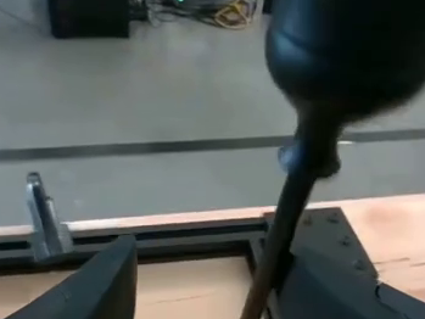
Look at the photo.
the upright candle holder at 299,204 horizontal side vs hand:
right
